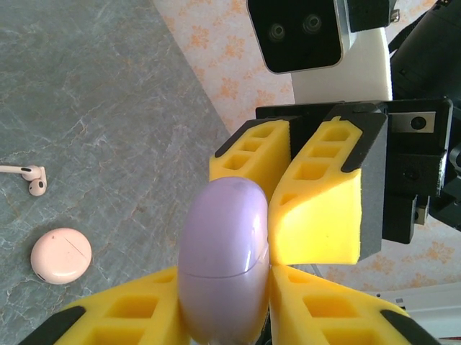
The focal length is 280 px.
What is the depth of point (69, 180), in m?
0.302
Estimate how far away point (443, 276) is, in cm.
65.9
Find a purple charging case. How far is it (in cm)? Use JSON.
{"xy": [223, 264], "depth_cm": 6.9}
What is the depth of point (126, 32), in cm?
49.9
